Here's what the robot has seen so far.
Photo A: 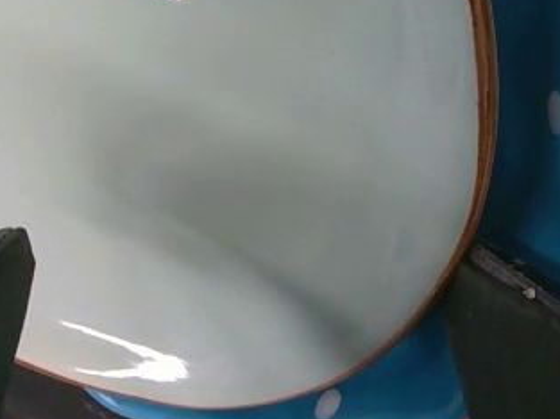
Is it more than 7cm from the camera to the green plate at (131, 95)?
yes
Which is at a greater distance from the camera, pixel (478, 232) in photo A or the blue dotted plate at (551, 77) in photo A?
pixel (478, 232) in photo A
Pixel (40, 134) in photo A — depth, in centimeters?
16.6cm
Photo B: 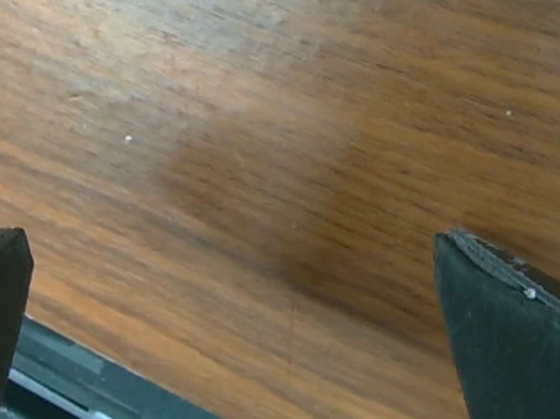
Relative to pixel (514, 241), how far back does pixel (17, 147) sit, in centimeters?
3.0cm
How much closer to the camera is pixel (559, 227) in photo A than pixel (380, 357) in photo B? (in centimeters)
5.0cm
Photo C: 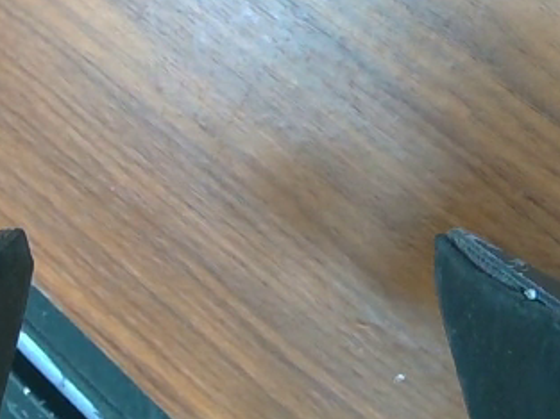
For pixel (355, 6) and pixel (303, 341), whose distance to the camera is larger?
pixel (303, 341)
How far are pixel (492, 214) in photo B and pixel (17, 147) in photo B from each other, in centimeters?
12.4cm
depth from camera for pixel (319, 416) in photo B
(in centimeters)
19.4cm
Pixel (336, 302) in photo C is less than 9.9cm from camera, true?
no
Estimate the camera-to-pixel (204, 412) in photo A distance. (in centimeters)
18.7cm
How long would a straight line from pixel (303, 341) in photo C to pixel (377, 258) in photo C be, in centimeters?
3.6cm
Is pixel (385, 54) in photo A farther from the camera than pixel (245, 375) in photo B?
no
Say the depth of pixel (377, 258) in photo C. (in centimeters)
19.6cm
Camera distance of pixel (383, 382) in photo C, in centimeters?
20.5cm
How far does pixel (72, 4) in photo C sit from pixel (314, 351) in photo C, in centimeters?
12.9cm
